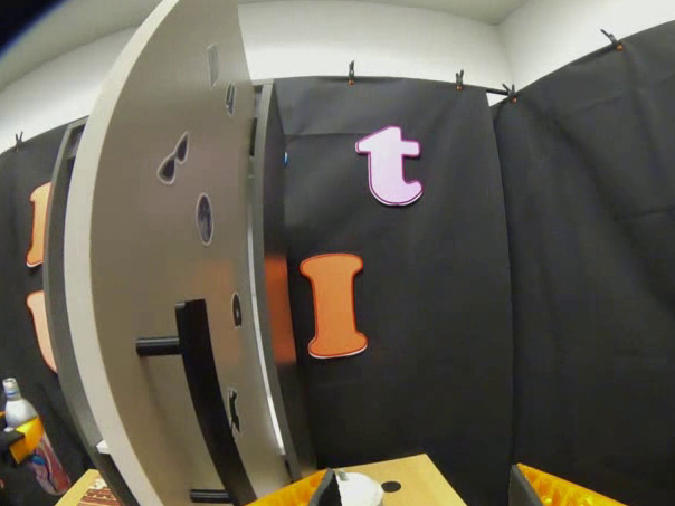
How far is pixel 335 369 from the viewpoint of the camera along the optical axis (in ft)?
0.807

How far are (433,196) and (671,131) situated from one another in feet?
0.607

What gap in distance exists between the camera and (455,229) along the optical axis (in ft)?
0.872

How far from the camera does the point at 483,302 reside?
258 millimetres

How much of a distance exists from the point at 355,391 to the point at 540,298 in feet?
0.540

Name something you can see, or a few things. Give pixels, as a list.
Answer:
- door (150, 269)

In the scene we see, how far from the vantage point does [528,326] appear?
0.815 feet

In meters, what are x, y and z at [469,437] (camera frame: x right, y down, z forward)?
(0.104, 0.171, 0.241)

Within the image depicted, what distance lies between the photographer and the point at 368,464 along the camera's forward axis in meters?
0.229

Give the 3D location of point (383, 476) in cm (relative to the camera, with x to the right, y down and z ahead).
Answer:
(2.5, 17.8, 20.5)

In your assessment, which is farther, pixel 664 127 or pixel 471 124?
pixel 471 124

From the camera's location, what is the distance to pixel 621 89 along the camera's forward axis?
0.166 meters

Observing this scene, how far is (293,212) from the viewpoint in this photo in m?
0.260

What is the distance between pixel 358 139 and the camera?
0.271m

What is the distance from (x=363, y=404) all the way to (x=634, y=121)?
30.3cm

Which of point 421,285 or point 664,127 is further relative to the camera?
point 421,285

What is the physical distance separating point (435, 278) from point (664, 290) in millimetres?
164

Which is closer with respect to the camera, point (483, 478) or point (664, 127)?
point (664, 127)
